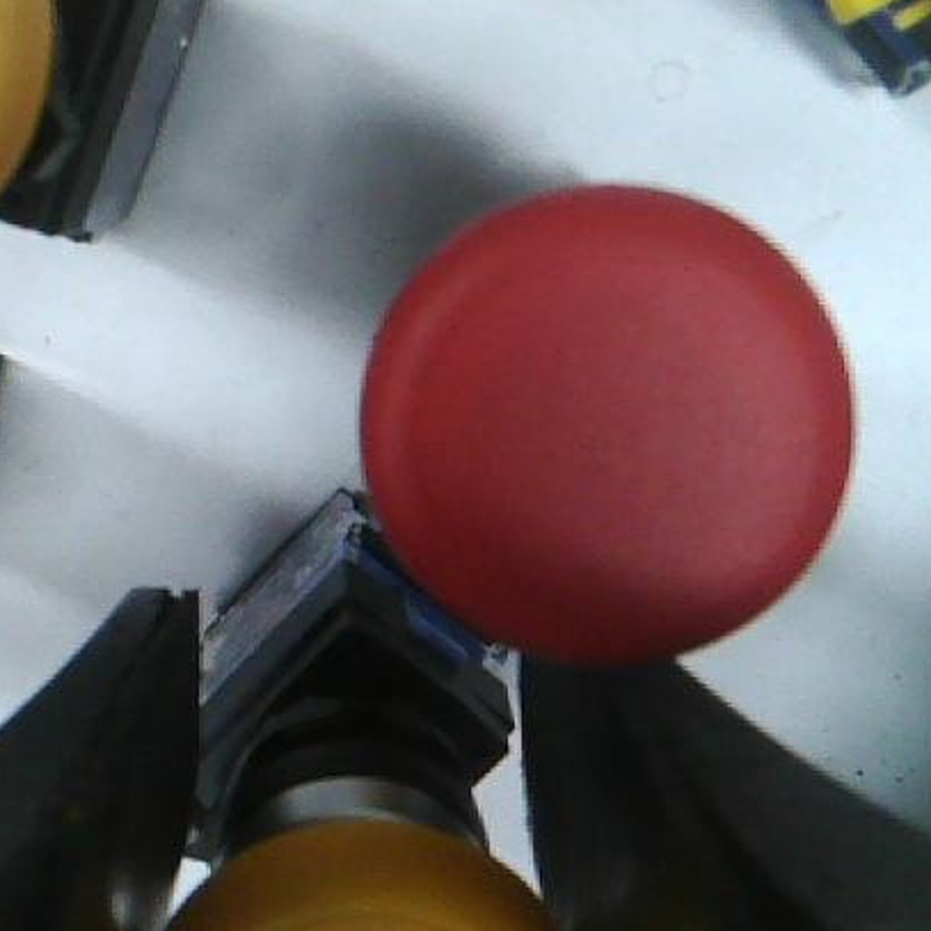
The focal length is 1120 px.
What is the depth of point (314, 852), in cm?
9.7
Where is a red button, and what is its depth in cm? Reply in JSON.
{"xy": [607, 424], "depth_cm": 8.8}
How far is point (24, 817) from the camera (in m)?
0.07
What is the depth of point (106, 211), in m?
0.14
